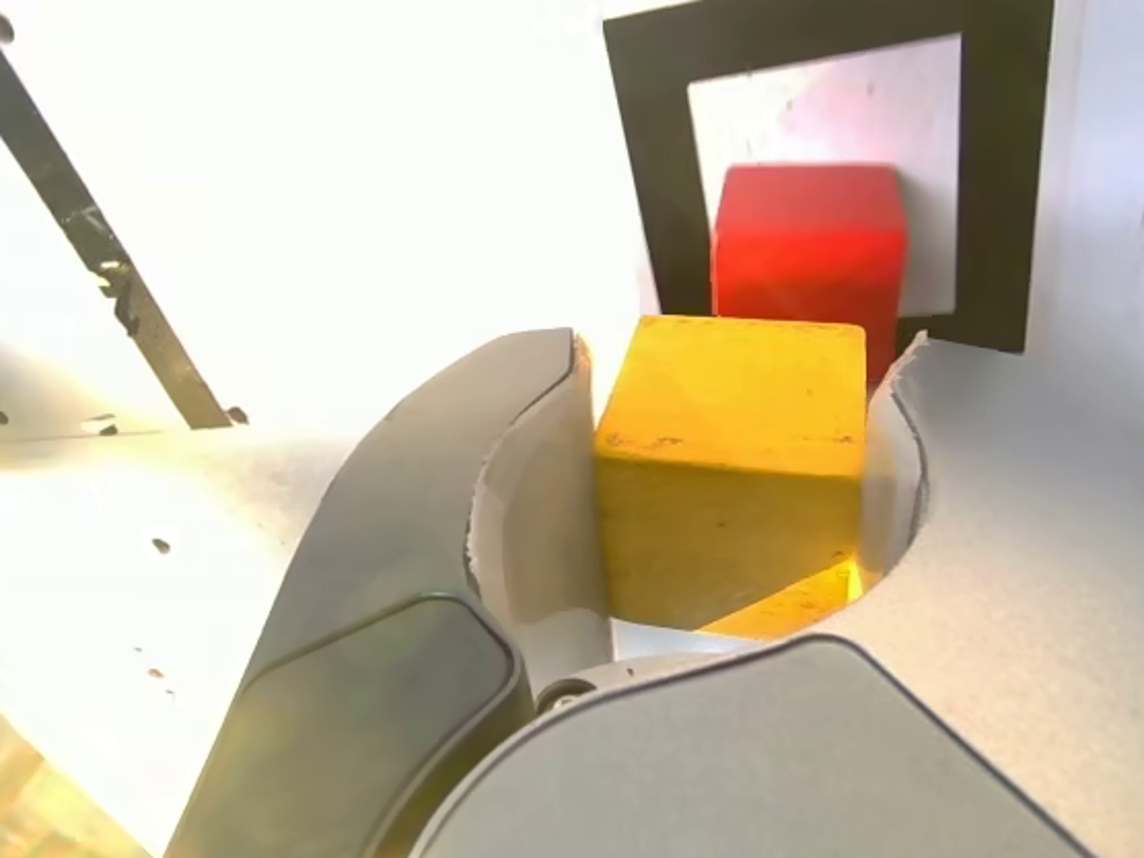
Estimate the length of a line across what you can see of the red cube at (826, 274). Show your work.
Actual size: about 3.8 cm
Endpoints: (712, 274), (904, 274)
Size in pixels = 904 - 712 = 192 px
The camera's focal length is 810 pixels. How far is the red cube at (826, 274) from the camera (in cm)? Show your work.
Distance from the camera = focal length * actual size / size in pixels = 810 * 3.8 / 192 = 16.0 cm
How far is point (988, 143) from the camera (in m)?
0.187
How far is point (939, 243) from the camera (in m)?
0.204
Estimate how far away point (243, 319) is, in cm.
26.7
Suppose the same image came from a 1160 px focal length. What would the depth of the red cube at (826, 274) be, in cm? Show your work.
Distance from the camera = focal length * actual size / size in pixels = 1160 * 3.8 / 192 = 23.0 cm
